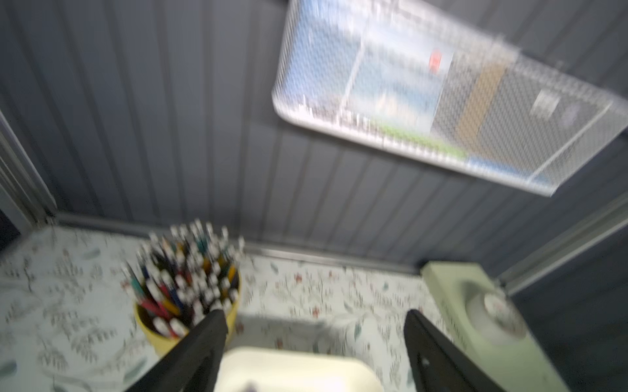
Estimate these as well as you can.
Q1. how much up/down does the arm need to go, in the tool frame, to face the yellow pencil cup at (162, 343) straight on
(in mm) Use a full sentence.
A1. In the wrist view, the vertical jog that puts the tool tip in line with the yellow pencil cup at (162, 343) is 157 millimeters down.

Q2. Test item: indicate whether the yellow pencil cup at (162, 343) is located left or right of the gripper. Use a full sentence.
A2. To grasp the yellow pencil cup at (162, 343), the jaws have to slide left.

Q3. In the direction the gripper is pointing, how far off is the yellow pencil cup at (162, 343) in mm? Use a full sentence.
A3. Projected onto the approach axis, the distance from the fingertips to the yellow pencil cup at (162, 343) comes to 84 millimeters.

